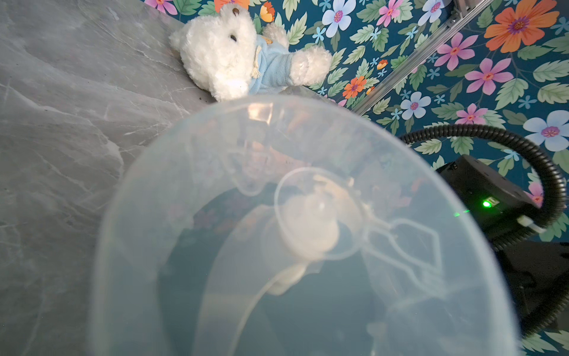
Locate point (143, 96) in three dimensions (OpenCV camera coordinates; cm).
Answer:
(-16.9, -10.0, 25.6)

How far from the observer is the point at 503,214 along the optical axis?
0.159m

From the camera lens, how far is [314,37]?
1.736 ft

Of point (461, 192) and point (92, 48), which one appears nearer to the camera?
point (461, 192)

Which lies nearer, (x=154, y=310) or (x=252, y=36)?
(x=154, y=310)

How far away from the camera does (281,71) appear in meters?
0.324

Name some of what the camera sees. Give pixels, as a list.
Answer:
- meat grinder (292, 231)

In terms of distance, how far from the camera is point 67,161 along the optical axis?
0.176 meters

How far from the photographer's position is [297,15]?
47.2 cm

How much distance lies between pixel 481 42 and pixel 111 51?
2.882 ft

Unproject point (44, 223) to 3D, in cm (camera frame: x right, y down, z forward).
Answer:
(-17.4, 3.1, 14.9)

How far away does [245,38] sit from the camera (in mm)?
294

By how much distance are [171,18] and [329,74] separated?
0.456 metres

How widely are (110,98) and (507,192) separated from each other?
0.391 m

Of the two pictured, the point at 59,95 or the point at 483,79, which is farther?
the point at 483,79

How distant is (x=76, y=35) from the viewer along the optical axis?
24.2 centimetres

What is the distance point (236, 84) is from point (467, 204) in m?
0.297

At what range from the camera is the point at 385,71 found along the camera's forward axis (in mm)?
691
